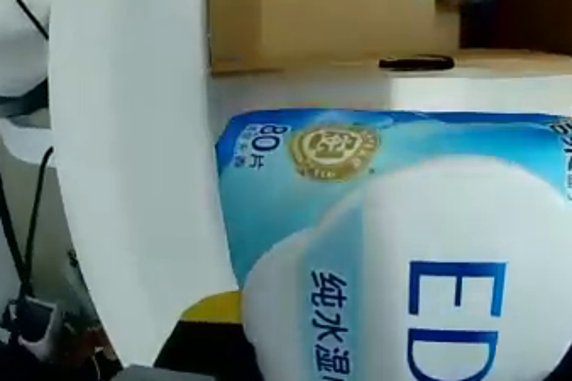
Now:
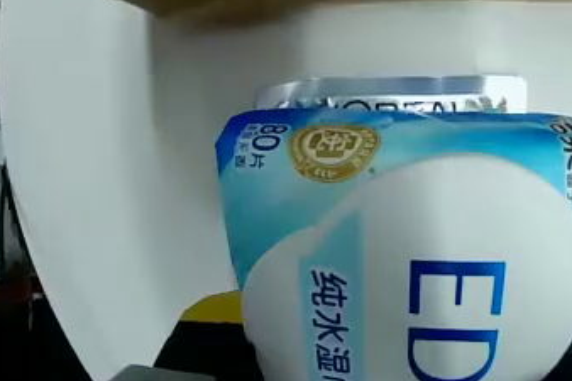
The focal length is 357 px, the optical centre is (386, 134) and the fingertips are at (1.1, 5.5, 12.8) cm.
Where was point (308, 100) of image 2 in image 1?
[311, 102]
